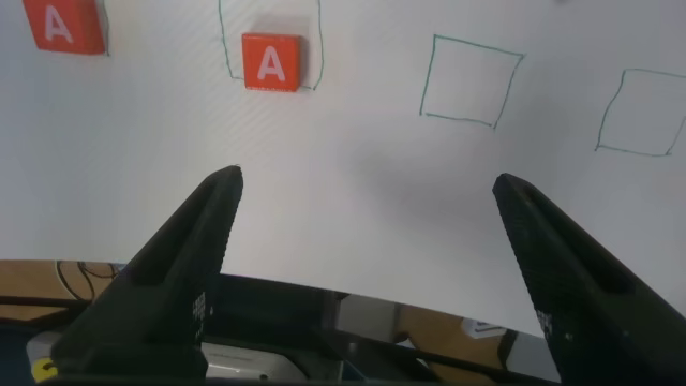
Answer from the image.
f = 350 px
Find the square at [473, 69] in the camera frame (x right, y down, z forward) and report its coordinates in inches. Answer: 3.0, -2.9, 7.9
